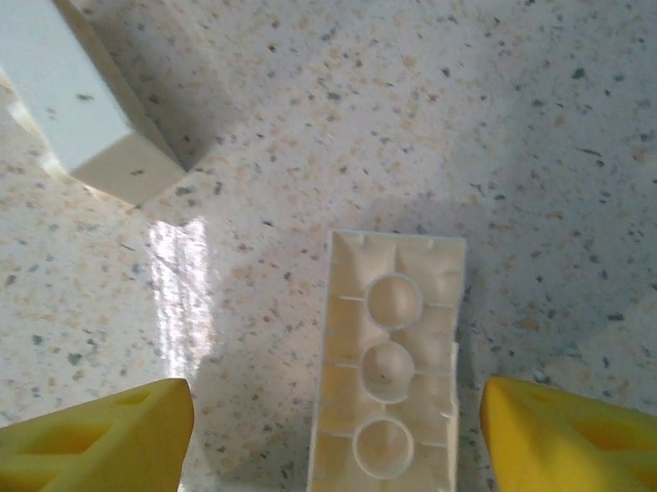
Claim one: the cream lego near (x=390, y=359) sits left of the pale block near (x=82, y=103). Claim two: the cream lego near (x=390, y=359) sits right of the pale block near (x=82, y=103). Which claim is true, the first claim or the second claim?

The second claim

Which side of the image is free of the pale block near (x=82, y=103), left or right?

Right

